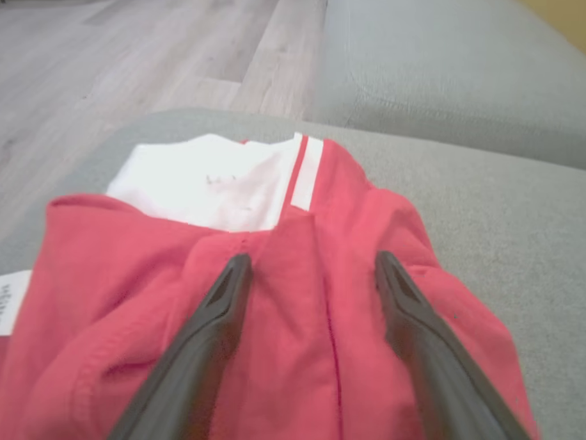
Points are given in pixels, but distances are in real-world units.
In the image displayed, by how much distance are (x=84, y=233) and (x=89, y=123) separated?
37.39 inches

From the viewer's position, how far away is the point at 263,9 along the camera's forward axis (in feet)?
5.179

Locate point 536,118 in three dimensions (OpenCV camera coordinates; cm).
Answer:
(34.8, -14.6, 42.6)

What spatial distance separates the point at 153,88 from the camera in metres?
1.024

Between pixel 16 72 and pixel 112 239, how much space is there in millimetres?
1327

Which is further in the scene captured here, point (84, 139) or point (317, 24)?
point (317, 24)

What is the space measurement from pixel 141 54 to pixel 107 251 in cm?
131.2

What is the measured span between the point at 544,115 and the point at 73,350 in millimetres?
575

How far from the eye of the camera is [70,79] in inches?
40.29

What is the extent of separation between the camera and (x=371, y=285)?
10.2 centimetres

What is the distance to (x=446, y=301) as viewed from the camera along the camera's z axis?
0.408ft

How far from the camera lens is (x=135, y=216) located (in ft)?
0.392

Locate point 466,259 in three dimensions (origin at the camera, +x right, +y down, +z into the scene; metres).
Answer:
(0.115, 0.026, 0.199)

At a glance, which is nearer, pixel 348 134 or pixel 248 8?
pixel 348 134

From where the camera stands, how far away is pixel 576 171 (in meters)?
0.302

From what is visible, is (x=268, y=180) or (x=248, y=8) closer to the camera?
(x=268, y=180)

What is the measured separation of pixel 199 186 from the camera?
0.139 metres
